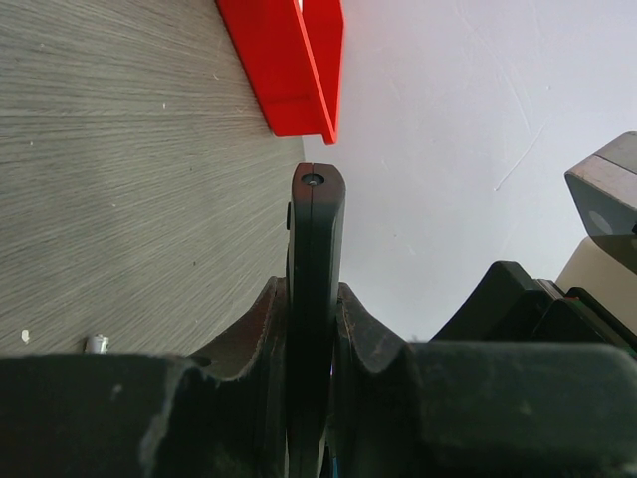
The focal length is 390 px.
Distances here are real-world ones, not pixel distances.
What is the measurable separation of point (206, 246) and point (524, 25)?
0.570 m

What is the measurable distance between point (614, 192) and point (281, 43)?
33.4 centimetres

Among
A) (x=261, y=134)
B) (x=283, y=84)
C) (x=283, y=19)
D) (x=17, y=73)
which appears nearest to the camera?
(x=17, y=73)

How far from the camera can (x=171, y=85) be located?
0.921 ft

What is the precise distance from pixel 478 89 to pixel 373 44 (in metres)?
0.180

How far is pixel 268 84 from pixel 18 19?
268 millimetres

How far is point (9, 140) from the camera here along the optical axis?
0.533 ft

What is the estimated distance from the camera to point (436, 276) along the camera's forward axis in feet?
2.345

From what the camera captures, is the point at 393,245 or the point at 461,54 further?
the point at 393,245

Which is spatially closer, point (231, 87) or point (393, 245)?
point (231, 87)

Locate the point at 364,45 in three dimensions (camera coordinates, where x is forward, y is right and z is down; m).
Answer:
(0.627, 0.073, -0.315)

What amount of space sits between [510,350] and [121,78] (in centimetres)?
26.1

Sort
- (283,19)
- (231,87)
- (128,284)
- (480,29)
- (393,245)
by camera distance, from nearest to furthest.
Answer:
(128,284) < (283,19) < (231,87) < (480,29) < (393,245)

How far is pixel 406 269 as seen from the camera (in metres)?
0.723

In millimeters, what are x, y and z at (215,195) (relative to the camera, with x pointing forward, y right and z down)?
(334, -89, -39)

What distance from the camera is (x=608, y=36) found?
0.553m

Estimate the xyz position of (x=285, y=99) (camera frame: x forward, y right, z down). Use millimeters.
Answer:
(428, -38, -156)

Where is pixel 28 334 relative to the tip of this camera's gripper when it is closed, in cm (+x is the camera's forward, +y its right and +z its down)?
(1.6, -12.1, 2.1)

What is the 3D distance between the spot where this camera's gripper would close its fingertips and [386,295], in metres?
0.618

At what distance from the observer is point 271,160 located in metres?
0.479

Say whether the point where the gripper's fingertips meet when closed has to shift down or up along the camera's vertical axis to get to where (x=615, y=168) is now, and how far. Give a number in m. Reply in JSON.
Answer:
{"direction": "up", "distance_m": 0.040}

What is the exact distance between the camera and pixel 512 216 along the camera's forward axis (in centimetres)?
65.5

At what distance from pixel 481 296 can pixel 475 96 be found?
0.545 metres

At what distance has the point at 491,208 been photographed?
65.8 cm

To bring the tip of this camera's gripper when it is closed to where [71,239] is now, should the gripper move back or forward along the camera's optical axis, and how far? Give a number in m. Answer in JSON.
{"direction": "forward", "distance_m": 0.040}

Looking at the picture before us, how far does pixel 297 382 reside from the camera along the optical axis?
10.2 centimetres

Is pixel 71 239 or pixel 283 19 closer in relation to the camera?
pixel 71 239
